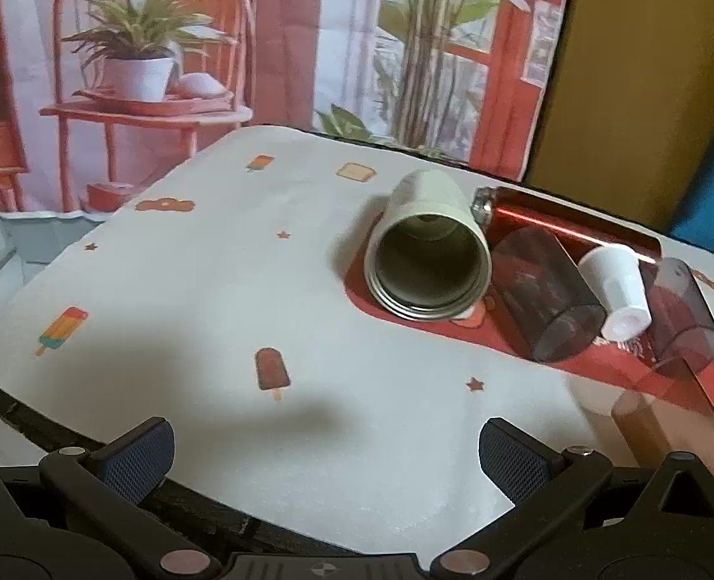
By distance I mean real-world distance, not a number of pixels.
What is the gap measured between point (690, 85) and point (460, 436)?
591 mm

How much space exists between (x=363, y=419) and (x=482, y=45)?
65.2 centimetres

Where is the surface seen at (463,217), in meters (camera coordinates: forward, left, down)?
(0.321, -0.074, -0.050)

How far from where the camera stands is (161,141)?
0.854 m

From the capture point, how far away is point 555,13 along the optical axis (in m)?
0.624

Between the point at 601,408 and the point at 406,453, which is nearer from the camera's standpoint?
the point at 406,453

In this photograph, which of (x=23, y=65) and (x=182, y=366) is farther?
(x=23, y=65)

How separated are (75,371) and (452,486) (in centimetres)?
25.5

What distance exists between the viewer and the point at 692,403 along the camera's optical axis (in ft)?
0.800

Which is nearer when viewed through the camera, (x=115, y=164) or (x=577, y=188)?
(x=577, y=188)

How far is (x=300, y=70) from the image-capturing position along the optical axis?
0.759m

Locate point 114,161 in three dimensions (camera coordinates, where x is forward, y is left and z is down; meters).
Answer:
(0.896, 0.515, -0.281)

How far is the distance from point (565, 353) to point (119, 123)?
0.904 metres

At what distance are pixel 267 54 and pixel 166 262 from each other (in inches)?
20.92

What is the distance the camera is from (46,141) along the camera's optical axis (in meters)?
0.887

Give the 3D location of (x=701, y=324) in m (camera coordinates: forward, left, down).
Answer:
(0.314, -0.284, 0.025)

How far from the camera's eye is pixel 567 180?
74.0 cm

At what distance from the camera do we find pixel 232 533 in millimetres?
218

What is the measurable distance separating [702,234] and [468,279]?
0.469m

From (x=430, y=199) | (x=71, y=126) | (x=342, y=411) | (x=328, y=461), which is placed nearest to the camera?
(x=328, y=461)

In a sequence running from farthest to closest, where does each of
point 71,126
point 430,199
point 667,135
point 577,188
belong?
point 71,126 → point 577,188 → point 667,135 → point 430,199

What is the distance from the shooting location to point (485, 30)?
66.3 centimetres

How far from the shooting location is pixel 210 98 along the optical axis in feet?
2.613
